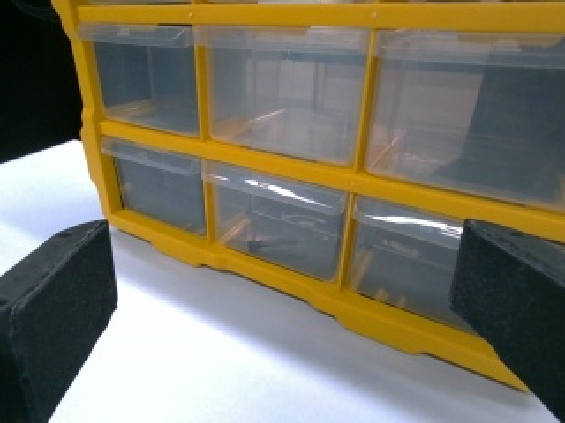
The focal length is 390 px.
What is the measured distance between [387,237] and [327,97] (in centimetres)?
9.7

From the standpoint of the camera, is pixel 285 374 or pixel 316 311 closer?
pixel 285 374

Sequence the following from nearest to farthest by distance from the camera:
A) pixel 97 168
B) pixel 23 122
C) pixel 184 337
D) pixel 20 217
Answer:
pixel 184 337 → pixel 97 168 → pixel 20 217 → pixel 23 122

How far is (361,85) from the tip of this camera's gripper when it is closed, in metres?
0.144

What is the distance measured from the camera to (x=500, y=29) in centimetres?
18.0

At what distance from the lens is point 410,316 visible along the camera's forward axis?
27.0 centimetres

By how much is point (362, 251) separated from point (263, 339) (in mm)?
95

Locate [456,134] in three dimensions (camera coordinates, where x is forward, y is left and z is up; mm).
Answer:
(212, -92, 41)

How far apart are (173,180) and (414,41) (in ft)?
0.720

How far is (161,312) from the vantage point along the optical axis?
0.296 meters

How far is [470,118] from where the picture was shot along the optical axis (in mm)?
205

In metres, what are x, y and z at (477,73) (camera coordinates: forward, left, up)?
(0.195, -0.095, 0.068)

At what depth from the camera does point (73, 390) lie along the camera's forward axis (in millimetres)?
232

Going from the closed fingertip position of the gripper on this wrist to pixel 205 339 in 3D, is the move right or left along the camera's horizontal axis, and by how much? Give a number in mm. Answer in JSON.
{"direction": "left", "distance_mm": 55}

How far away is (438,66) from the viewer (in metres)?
0.202

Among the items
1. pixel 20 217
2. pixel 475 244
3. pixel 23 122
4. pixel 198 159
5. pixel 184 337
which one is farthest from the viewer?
pixel 23 122

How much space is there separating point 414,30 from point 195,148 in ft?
0.560

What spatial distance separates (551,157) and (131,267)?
31.8 cm

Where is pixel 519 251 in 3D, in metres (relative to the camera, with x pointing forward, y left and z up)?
(0.083, -0.049, -0.008)

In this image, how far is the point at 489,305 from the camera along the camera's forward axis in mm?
90

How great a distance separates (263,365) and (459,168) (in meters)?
0.172

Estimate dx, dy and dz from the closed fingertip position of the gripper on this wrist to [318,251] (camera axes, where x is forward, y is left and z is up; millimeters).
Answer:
(176, -27, -23)

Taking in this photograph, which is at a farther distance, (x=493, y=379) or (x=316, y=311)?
(x=316, y=311)

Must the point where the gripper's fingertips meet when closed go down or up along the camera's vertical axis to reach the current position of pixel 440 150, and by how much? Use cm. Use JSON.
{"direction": "up", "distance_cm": 4.0}

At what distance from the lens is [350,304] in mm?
278

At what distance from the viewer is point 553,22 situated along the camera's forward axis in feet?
0.562

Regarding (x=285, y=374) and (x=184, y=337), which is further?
(x=184, y=337)
